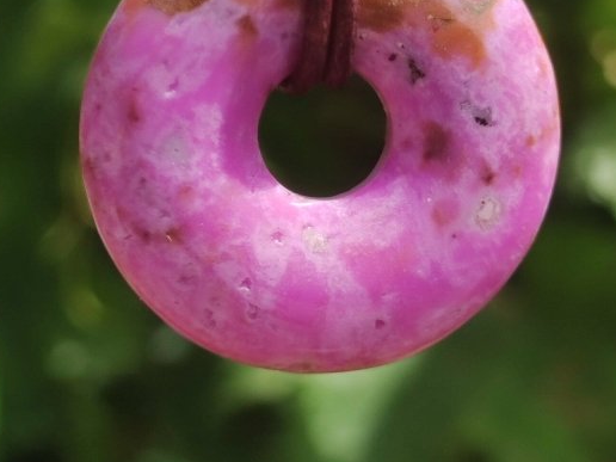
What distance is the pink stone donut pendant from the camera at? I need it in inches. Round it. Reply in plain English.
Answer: The z-distance from the camera to the pink stone donut pendant is 5 in.
